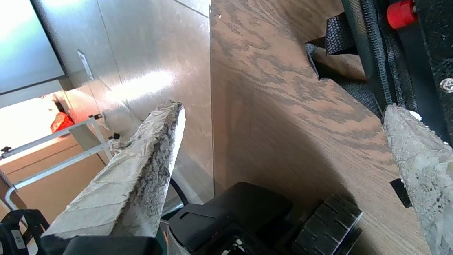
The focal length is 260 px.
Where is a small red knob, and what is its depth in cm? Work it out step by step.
Pixel: (401, 15)
Endpoints: (398, 2), (405, 26)
Apparent span = sqrt((405 - 398)^2 + (26 - 2)^2) = 25 px
Actual span: about 1.5 cm
Depth = focal length * actual span / apparent span = 260 * 1.5 / 25 = 15.6 cm
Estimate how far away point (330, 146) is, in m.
0.426
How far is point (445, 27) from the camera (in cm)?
13.1
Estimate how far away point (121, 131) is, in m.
1.581
